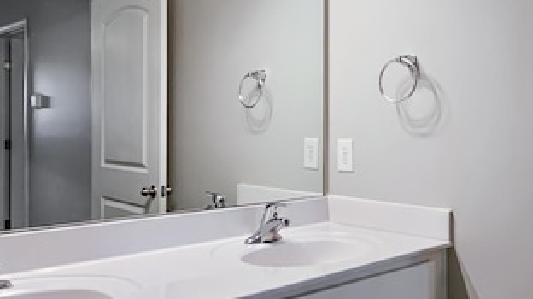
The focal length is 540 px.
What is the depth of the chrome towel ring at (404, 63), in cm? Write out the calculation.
Opposite edges: (399, 54), (399, 103)
Physical size ≈ 15.9 cm
Size in pixels = 103 − 54 = 49 px
Depth = focal length × physical size ÷ size in pixels = 540 × 15.9 ÷ 49 = 175.2 cm
